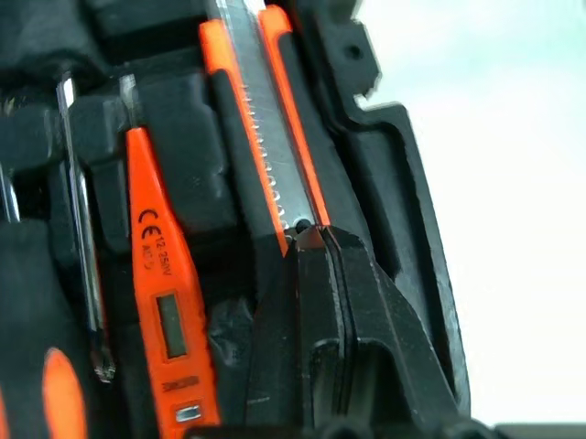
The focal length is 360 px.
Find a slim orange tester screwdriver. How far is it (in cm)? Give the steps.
Position in the image: (166, 302)
Edge pixels: (133, 259), (188, 250)
Apparent span = sqrt((188 - 133)^2 + (259 - 250)^2) = 56 px
Actual span ≈ 1.5 cm
Depth = focal length * actual span / apparent span = 360 * 1.5 / 56 = 9.6 cm
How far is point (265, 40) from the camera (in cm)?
11.3
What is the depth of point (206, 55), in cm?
11.4
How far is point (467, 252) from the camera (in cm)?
11.5
